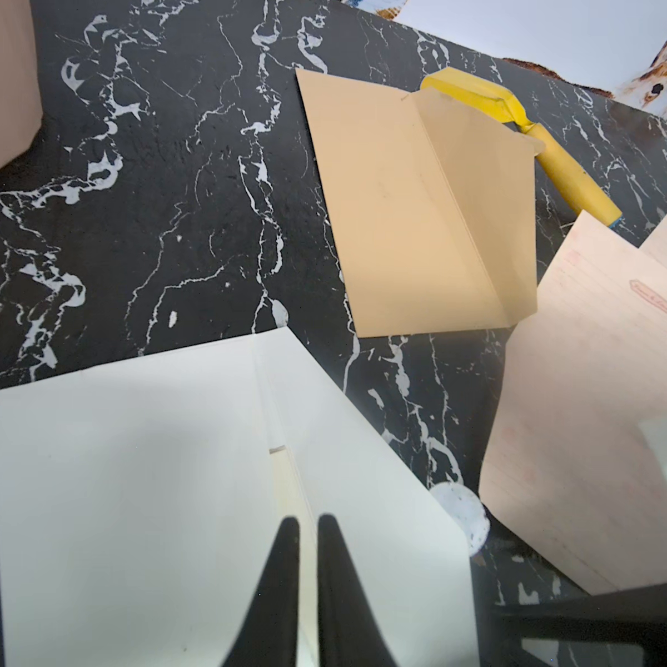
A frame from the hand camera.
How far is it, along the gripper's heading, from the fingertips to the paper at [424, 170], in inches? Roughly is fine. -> About 10 in along the axis.
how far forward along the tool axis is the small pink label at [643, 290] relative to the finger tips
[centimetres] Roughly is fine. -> The small pink label at [643, 290] is 17 cm ahead.
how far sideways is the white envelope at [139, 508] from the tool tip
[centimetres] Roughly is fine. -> Something like 7 cm to the left.
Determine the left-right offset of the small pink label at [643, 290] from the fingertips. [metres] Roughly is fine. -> I'd say 0.22 m to the right.
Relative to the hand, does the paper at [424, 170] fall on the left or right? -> Going by the photo, right.
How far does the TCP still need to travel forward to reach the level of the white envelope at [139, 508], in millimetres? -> About 35 mm along the axis.
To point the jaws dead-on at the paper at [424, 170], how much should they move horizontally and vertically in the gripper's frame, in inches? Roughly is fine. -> Aligning the claw with the paper at [424, 170] in the gripper frame takes 3 in to the right and 2 in up.
